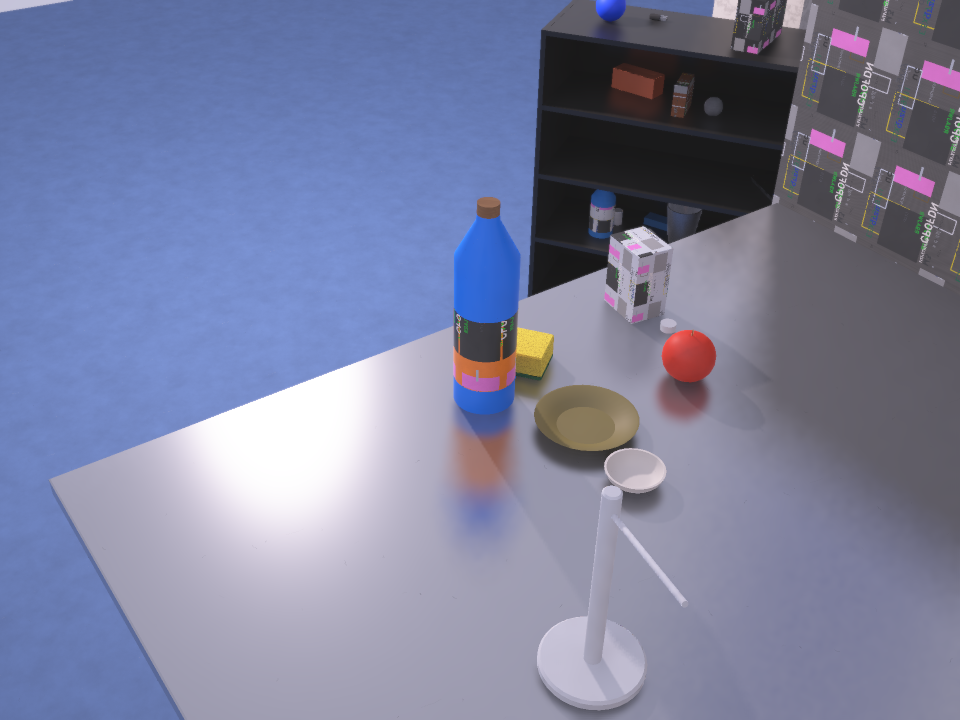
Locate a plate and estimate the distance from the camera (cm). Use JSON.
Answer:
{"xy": [586, 417], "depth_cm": 149.4}

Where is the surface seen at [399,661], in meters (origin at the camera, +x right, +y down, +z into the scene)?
(-0.087, 0.327, 1.153)

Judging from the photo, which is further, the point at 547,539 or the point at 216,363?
the point at 216,363

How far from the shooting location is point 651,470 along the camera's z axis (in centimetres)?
140.2

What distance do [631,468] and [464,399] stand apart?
0.838 ft

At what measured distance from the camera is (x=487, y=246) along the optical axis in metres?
1.36

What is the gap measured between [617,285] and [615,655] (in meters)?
0.71

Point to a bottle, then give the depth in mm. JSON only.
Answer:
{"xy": [486, 313], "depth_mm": 1402}

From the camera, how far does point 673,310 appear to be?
5.673 feet

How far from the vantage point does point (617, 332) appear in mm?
1675

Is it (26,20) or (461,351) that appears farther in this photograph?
(26,20)

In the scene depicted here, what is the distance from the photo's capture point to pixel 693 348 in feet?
5.01

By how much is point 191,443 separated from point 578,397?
0.54 metres

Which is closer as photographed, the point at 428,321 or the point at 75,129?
the point at 428,321

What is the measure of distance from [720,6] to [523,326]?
1.36 m

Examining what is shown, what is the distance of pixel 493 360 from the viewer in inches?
57.04

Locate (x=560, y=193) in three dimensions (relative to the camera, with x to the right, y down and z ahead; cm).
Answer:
(21.2, -43.8, 280.3)

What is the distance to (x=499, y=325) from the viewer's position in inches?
55.83

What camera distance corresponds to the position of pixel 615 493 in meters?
1.00
